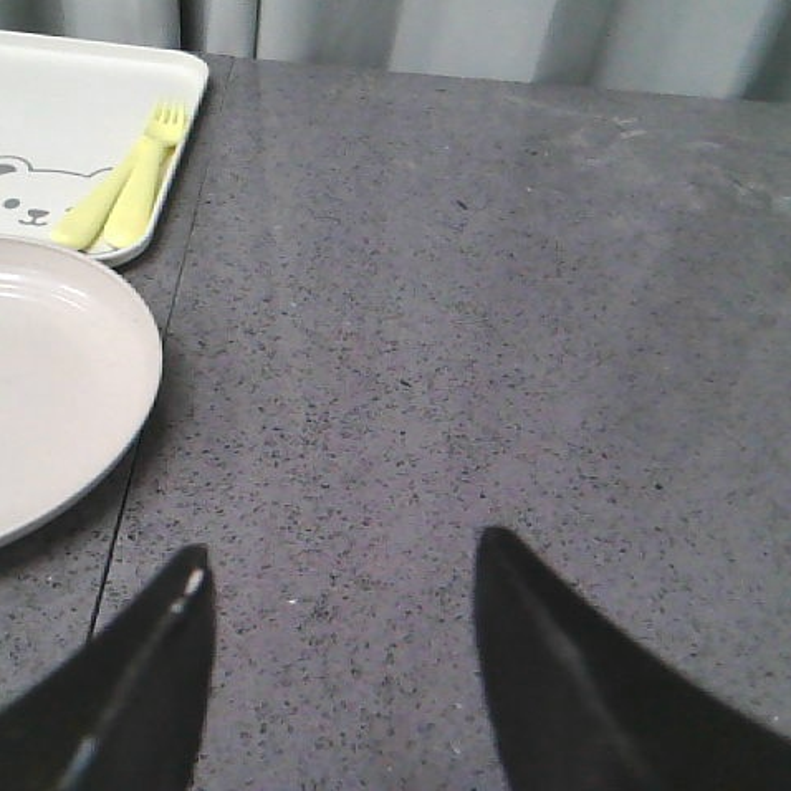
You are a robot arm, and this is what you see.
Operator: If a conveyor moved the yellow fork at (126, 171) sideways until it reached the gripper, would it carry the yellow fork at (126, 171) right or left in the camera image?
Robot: right
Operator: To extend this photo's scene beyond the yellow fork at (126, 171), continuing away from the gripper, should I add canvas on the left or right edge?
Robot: left
